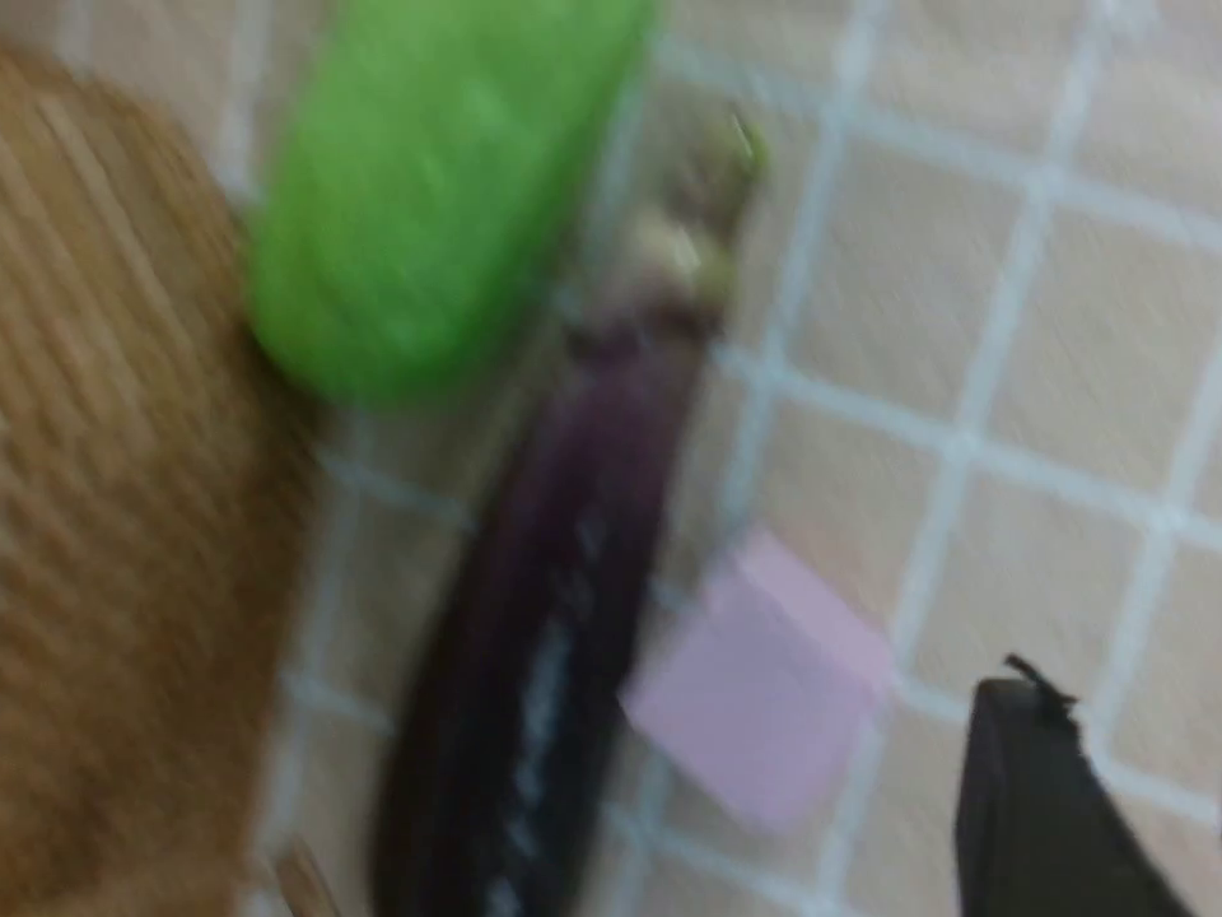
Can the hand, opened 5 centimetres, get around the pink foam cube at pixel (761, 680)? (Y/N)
Y.
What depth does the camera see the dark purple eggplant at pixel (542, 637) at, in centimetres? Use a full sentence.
From the viewpoint of this photo, the dark purple eggplant at pixel (542, 637) is 19.6 centimetres away.
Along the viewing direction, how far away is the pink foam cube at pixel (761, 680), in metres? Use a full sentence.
The pink foam cube at pixel (761, 680) lies at roughly 0.197 metres from the camera.
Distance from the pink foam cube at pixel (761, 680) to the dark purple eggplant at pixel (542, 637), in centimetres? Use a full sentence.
A straight line from the dark purple eggplant at pixel (542, 637) to the pink foam cube at pixel (761, 680) would be 3.8 centimetres long.
